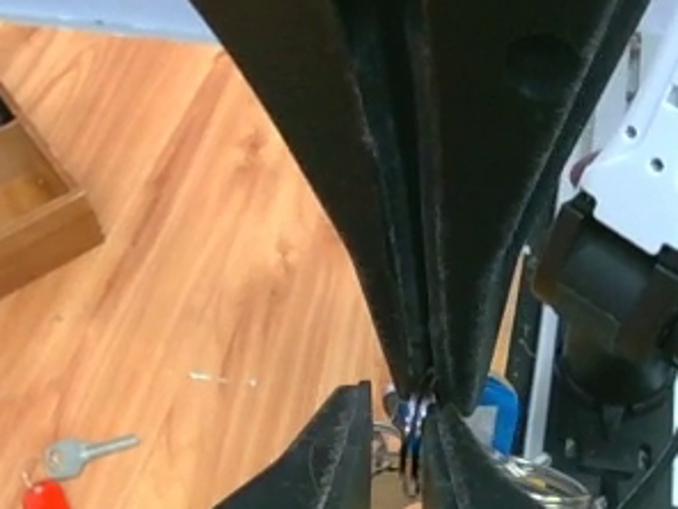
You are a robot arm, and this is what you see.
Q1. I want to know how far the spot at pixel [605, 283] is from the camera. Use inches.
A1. 15.9 in

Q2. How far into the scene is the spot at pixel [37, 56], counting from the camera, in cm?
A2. 73.4 cm

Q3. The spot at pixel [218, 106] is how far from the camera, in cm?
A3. 68.4 cm

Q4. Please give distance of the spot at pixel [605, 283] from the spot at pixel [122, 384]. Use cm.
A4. 29.3 cm

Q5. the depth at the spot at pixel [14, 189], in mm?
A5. 634 mm

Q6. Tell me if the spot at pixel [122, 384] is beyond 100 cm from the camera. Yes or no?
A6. No

